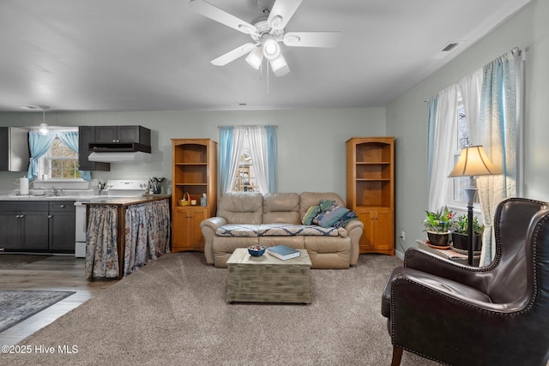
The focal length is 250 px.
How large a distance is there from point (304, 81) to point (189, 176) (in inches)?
106

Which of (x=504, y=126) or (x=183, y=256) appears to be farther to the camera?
(x=183, y=256)

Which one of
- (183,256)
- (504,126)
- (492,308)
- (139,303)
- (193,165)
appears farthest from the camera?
(193,165)

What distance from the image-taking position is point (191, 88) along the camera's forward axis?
361 cm

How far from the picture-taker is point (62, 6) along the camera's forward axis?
1876 millimetres

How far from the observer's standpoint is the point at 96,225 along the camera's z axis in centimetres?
311

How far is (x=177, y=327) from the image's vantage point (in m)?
2.07

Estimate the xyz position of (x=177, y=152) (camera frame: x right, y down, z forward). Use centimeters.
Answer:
(-170, -54, 439)

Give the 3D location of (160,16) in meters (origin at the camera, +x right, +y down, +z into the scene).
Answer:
(-0.90, -1.32, 2.00)

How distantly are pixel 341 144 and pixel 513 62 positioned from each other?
9.11 ft

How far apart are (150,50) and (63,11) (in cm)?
70

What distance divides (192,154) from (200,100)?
3.32 feet

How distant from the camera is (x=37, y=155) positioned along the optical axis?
475 cm

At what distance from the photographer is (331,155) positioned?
15.2ft

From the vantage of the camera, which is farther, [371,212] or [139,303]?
[371,212]

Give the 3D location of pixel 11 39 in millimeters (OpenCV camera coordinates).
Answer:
(-2407, -1319, 2305)

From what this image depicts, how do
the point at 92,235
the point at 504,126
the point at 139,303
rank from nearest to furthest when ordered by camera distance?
the point at 504,126 → the point at 139,303 → the point at 92,235

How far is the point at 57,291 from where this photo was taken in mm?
2773

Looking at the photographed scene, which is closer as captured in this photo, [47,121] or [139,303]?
[139,303]

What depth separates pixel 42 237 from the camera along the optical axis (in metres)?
4.12

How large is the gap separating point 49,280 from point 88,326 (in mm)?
1598

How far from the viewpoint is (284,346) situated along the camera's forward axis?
183cm

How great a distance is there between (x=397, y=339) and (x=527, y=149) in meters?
1.70
